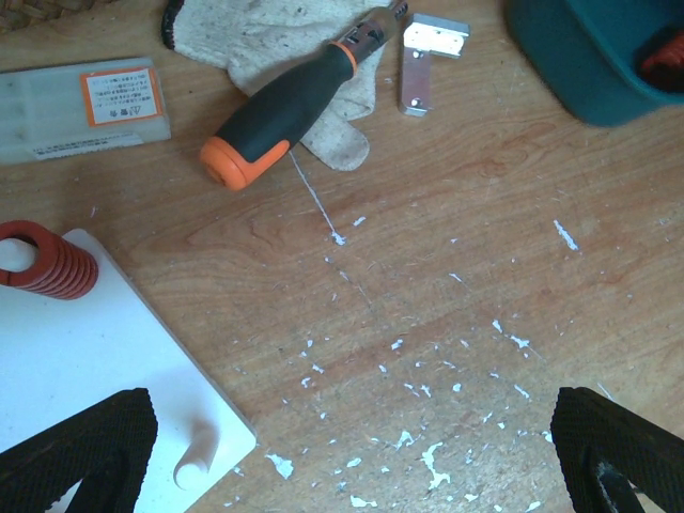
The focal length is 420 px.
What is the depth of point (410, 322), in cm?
27.6
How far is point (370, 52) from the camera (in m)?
0.282
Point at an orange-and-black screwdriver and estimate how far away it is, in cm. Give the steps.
Location: (258, 136)
Endpoints: (289, 69), (326, 106)
Apparent size = √((326 − 289)² + (106 − 69)²) = 52 px
Physical size ≈ 3.1 cm
Distance from the camera = focal length × physical size / apparent size = 420 × 3.1 / 52 = 25.0 cm
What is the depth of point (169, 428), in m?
0.224
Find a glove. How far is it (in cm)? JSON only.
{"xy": [252, 37], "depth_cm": 27.8}
